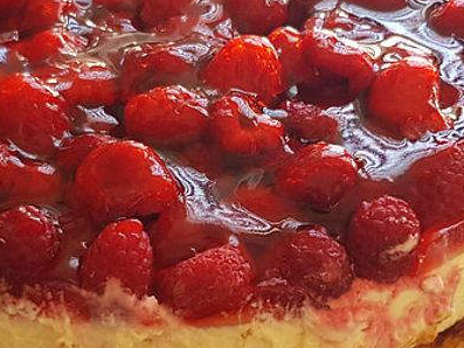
- the single raspberry at 124,182 - width (inches): 1.1
- depth reading for the single raspberry at 124,182 (inches): 16.5
- lens-to-raspberry cake at 177,145 distance (inches): 17.5
